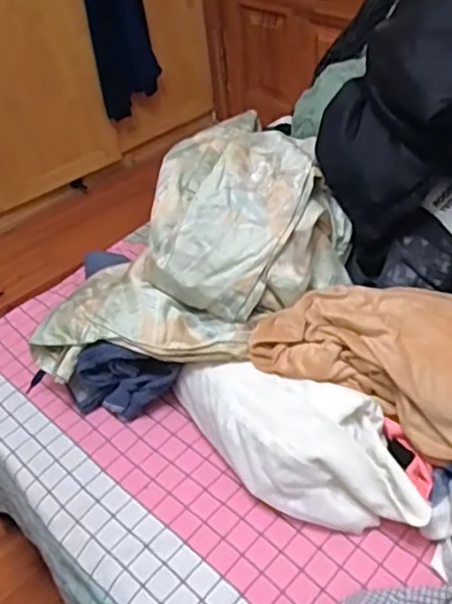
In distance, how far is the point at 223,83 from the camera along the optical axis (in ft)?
8.354

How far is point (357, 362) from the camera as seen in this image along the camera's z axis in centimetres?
75.6

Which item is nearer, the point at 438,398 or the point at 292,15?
the point at 438,398

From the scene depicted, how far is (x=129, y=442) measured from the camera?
33.61 inches

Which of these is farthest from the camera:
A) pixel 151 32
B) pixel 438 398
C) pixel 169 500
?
pixel 151 32

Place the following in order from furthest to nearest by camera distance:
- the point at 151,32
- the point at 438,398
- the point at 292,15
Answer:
the point at 151,32 → the point at 292,15 → the point at 438,398

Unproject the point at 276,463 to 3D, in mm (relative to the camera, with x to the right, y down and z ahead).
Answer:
(57, 182, 728)

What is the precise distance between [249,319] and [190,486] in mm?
233

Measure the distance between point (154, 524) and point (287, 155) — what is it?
0.534 m

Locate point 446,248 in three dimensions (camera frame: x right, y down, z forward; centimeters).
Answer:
(29.9, -7.3, 86.0)

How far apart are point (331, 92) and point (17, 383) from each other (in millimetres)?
649

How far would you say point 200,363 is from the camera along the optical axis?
2.691 ft

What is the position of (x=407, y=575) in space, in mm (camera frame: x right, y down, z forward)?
(194, 291, 701)

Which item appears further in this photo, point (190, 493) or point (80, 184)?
point (80, 184)

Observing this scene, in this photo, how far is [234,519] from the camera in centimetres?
76.0

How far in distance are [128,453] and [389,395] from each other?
0.346m

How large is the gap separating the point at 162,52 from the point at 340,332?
1.895 metres

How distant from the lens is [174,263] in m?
0.873

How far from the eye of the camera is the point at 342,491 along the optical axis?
731 mm

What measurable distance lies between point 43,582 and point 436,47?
116.4 cm

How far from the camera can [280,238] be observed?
85.3 centimetres

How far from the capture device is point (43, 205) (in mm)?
2222
